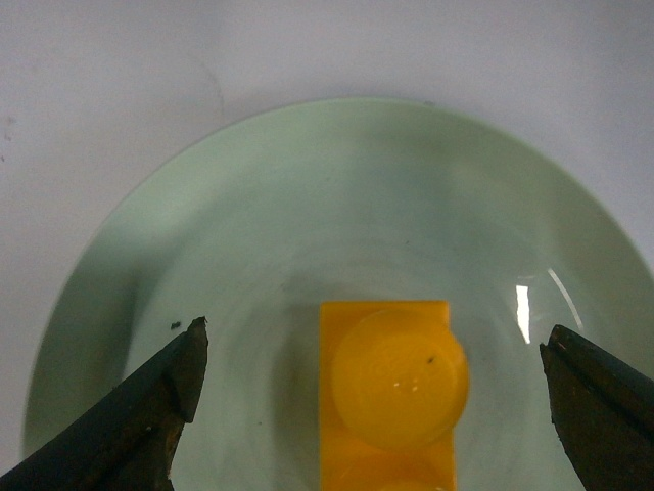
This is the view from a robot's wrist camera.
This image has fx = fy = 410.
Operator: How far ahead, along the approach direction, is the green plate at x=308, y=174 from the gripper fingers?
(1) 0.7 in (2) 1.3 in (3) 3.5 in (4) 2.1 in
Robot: 4
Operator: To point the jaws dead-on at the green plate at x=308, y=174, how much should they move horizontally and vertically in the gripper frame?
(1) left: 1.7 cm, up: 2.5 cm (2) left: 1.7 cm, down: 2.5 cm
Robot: 1
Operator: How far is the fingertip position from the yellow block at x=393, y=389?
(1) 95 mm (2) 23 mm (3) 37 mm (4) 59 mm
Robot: 2
